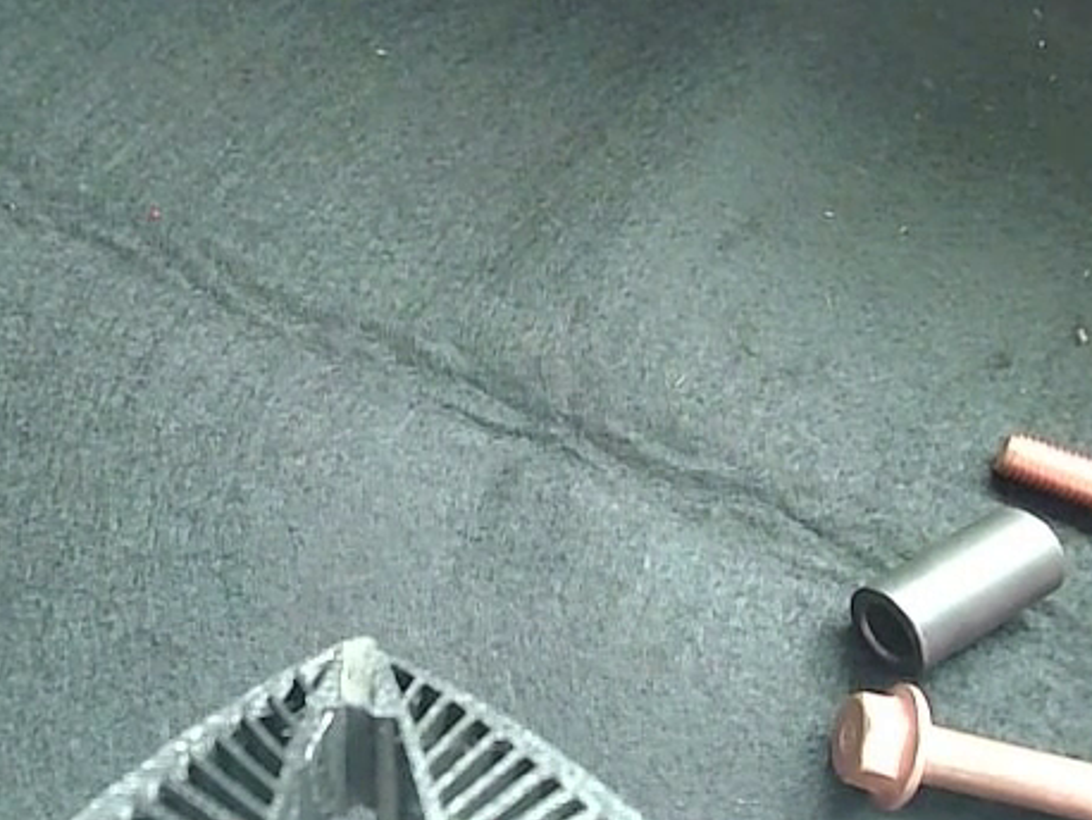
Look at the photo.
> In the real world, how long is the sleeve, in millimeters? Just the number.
37
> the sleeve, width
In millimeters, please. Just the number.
16
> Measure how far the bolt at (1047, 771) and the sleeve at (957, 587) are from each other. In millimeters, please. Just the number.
32
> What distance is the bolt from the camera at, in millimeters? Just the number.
172
